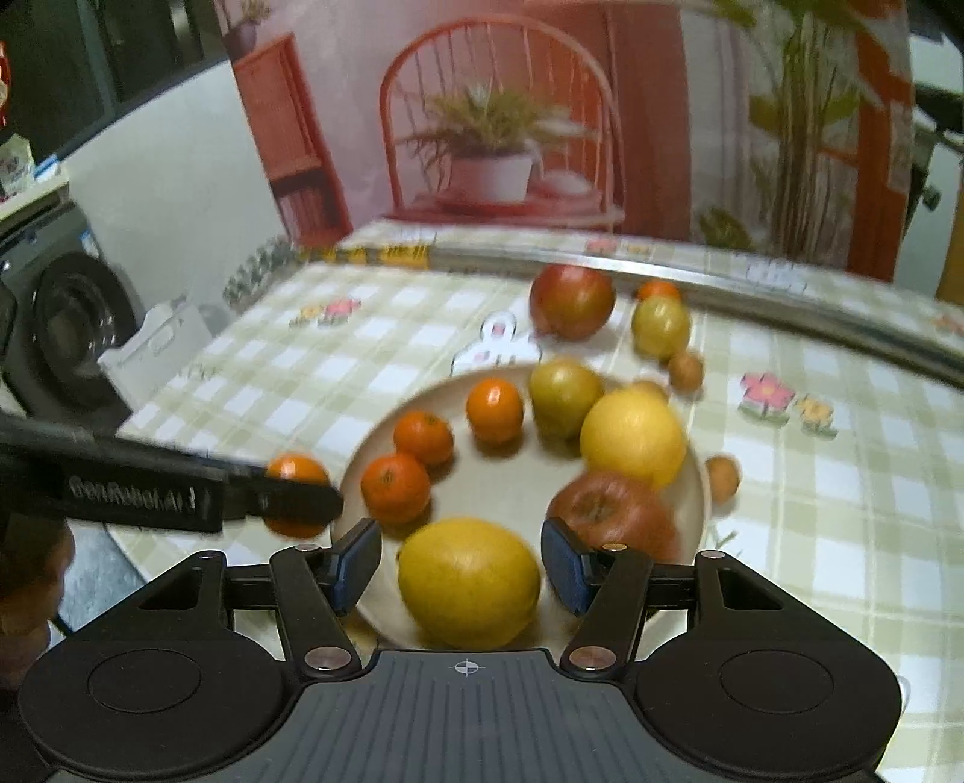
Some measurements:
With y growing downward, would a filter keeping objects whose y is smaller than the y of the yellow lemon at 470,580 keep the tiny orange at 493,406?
Yes.

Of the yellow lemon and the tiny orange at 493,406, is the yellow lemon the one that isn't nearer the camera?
No.

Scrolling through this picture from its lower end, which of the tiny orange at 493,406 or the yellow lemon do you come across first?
The yellow lemon.

